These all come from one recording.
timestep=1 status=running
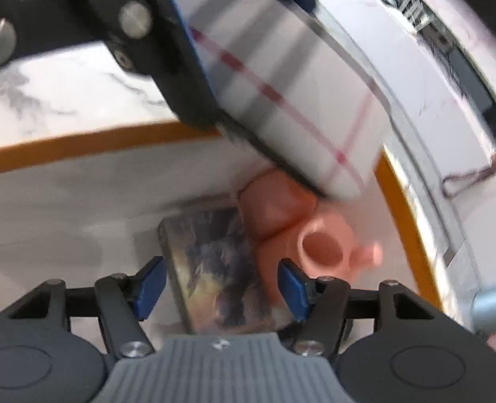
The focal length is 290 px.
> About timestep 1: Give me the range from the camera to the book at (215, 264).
About 19.0 centimeters
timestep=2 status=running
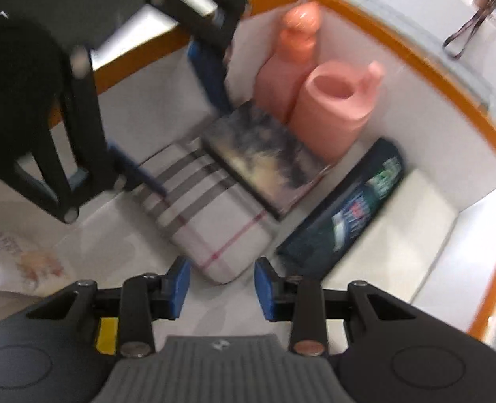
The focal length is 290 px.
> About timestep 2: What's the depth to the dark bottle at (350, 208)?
About 20.0 centimeters
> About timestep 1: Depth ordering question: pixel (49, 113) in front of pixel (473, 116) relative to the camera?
Yes
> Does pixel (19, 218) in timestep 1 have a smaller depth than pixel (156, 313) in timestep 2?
No
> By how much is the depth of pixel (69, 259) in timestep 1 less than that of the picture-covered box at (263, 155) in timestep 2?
5.6 centimeters
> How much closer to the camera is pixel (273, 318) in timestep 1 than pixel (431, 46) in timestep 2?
90.2 centimeters
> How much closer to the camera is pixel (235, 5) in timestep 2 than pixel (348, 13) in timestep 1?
129.2 centimeters
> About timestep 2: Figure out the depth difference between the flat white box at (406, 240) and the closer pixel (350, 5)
About 3.2 centimeters
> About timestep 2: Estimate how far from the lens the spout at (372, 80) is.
About 18.2 centimeters
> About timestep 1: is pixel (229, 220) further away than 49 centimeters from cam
No
